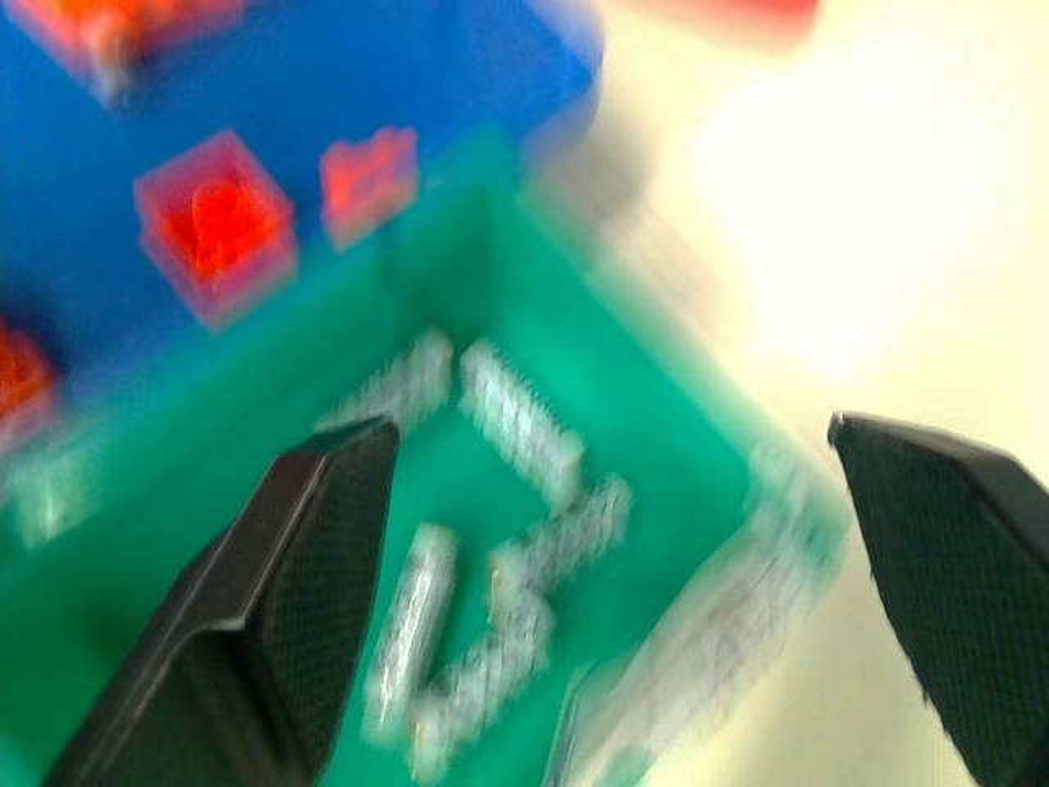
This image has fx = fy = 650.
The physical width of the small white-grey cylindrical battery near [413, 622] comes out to 1.5cm.
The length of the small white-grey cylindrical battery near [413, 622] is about 6.0cm.
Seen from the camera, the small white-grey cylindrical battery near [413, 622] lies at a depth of 17.9cm.
